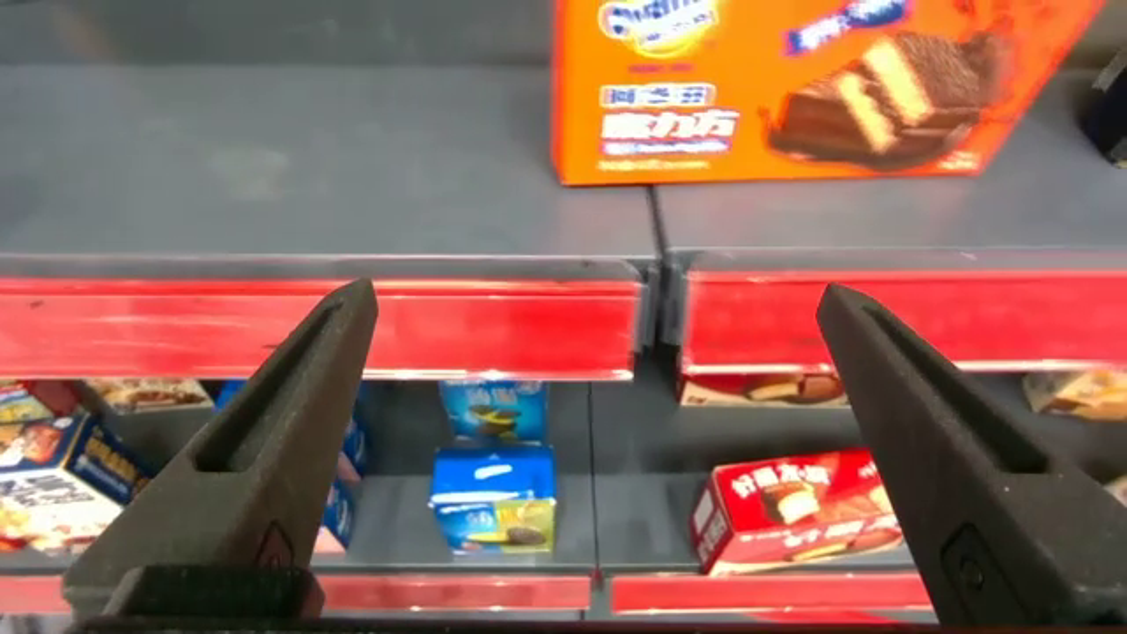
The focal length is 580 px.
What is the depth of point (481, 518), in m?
0.483
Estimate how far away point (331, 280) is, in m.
0.212
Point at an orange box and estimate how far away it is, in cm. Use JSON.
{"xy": [795, 88], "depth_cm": 20.6}
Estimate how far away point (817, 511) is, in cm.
46.1
